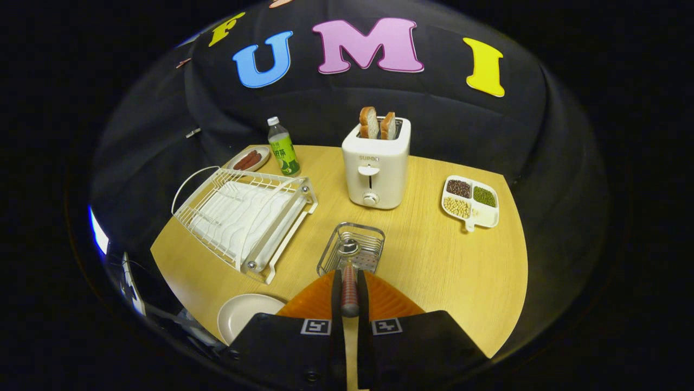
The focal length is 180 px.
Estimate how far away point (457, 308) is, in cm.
19.9
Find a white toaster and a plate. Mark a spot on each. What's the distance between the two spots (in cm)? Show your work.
White toaster: at (374, 158), depth ≈ 28.2 cm
Plate: at (246, 304), depth ≈ 22.6 cm
Gap across the image ≈ 37.2 cm
Depth gap = 28.2 − 22.6 = 5.6 cm
Straight-line distance = √(gap across the image² + depth gap²) = √(37.2² + 5.6²) = 37.6 cm
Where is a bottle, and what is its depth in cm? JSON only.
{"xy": [278, 136], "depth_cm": 39.5}
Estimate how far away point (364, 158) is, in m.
0.290
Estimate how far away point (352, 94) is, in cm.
48.7
